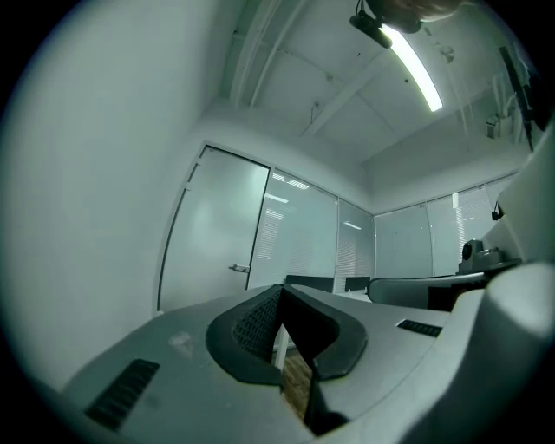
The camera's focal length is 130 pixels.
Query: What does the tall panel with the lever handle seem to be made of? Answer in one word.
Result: Glass
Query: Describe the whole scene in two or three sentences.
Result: A wide-angle view looks up across a pale surface towards the corner of a white room, with a pair of dark gripper jaws in the foreground. Behind them are frosted panels, dark screen-like shapes and a stretch of windows with blinds. A bright strip light hangs from the ceiling.
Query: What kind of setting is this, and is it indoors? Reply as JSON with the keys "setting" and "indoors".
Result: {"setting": "office or lab room", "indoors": true}
Query: Range to the surface at x=276, y=147, in m?
Result: Around 1.71 m.
